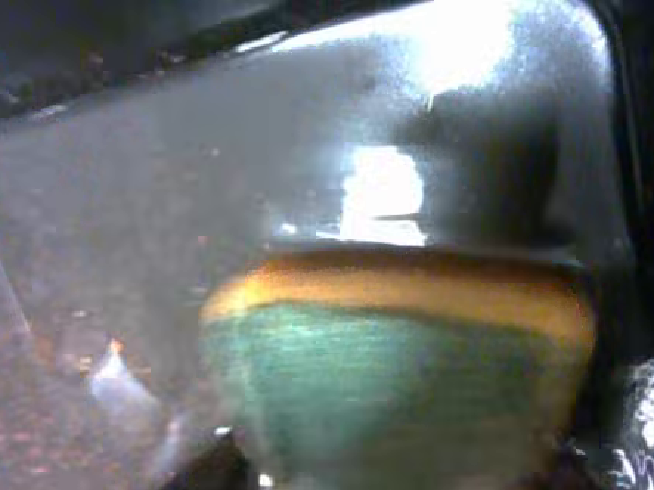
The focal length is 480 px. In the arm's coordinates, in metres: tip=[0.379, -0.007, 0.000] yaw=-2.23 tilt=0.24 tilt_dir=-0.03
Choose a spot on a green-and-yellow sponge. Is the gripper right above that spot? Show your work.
Green-and-yellow sponge: at (402, 368)
Spot straight below the gripper: (381, 439)
Gap right in the picture ≈ 0.006 m
Gap up in the picture ≈ 0.025 m
Picture right, in the arm's axes = (cos(yaw), sin(yaw)) = (cos(-2.23), sin(-2.23)) = (-0.612, -0.790)
Picture up, in the arm's axes = (-sin(yaw), cos(yaw)) = (0.790, -0.612)
Move = gap right × picture right + gap up × picture up = 0.006 × (-0.612, -0.790) + 0.025 × (0.790, -0.612) = (0.016, -0.020) m
New position = tip + move = (0.379, -0.007) + (0.016, -0.020) = (0.395, -0.027) m
Distance to move = √(0.016² + (-0.020)²) = 0.026 m
Lined up (within 0.02 m)? 0.026 ≥ 0.02, so no
